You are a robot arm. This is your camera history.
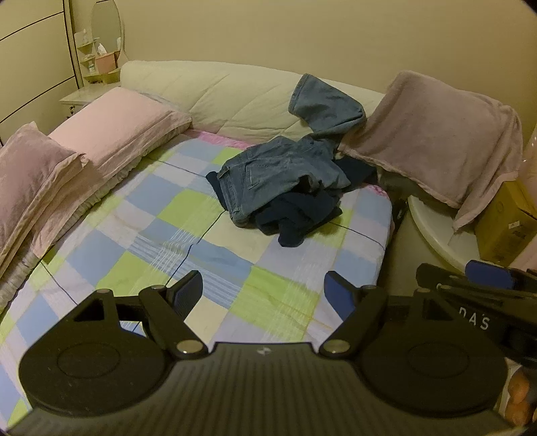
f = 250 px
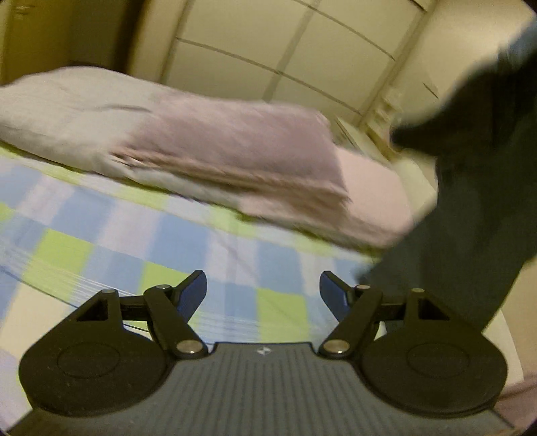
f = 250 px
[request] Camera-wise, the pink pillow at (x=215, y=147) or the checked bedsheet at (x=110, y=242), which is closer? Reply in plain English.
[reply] Looking at the pink pillow at (x=215, y=147) and the checked bedsheet at (x=110, y=242), what sits nearer the lens is the checked bedsheet.
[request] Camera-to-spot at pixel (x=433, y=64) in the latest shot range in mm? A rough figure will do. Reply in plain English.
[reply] The camera sees the spot at pixel (x=433, y=64) in the latest shot at a depth of 1334 millimetres.
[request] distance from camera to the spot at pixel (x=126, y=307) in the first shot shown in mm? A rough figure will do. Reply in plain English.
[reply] The spot at pixel (x=126, y=307) in the first shot shown appears at a camera distance of 92 millimetres.
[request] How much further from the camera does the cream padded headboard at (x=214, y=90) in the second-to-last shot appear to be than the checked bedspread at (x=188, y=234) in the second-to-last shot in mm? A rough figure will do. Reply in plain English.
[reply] How much farther the cream padded headboard at (x=214, y=90) in the second-to-last shot is than the checked bedspread at (x=188, y=234) in the second-to-last shot from the camera: 230 millimetres.
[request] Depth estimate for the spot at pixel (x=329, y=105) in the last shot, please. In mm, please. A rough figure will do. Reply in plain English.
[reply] Looking through the camera, the spot at pixel (x=329, y=105) in the last shot is about 1988 millimetres away.
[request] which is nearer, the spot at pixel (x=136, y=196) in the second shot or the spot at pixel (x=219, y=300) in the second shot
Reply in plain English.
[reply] From the camera's viewpoint, the closer of the spot at pixel (x=136, y=196) in the second shot and the spot at pixel (x=219, y=300) in the second shot is the spot at pixel (x=219, y=300) in the second shot.
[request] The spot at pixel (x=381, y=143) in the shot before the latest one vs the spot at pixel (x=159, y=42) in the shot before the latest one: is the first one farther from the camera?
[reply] no
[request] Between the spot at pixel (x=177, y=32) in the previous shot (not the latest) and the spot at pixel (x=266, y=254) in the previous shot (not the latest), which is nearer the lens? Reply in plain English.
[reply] Of the spot at pixel (x=266, y=254) in the previous shot (not the latest) and the spot at pixel (x=177, y=32) in the previous shot (not the latest), the lower depth value goes to the spot at pixel (x=266, y=254) in the previous shot (not the latest).
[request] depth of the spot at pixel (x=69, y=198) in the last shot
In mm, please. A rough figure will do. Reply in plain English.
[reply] Along the camera's viewing axis, the spot at pixel (x=69, y=198) in the last shot is 536 millimetres out.
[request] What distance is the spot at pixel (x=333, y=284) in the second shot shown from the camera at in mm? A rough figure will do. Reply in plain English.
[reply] The depth of the spot at pixel (x=333, y=284) in the second shot shown is 129 millimetres.
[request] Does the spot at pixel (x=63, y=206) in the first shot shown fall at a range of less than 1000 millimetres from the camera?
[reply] yes
